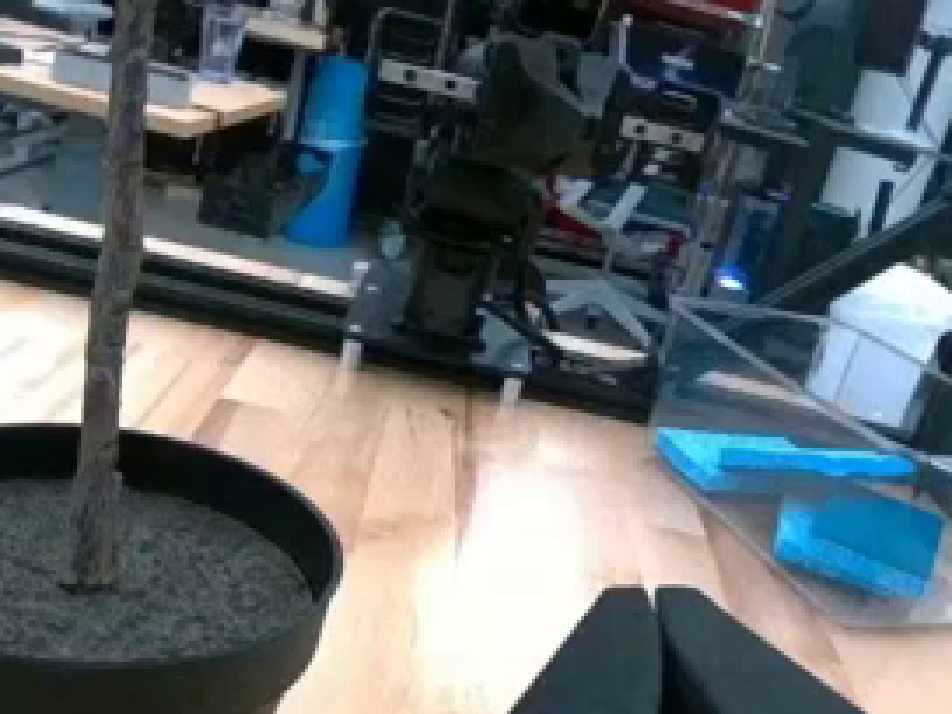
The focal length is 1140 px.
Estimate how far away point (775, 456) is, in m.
0.653
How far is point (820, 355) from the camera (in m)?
0.752
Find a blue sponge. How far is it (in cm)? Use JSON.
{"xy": [862, 540], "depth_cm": 60.5}
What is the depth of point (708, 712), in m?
0.080
